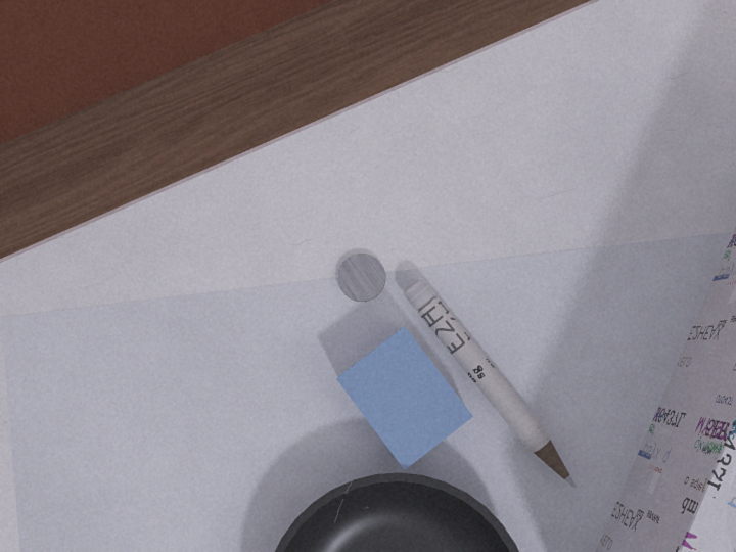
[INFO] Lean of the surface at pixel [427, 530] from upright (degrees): 83 degrees
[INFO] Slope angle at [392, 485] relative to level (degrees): 54 degrees
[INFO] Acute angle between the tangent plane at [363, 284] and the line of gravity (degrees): 90 degrees
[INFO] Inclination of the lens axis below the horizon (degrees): 85 degrees
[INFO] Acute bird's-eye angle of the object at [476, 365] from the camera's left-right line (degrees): 51 degrees
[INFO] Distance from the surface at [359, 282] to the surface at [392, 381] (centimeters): 4 centimeters
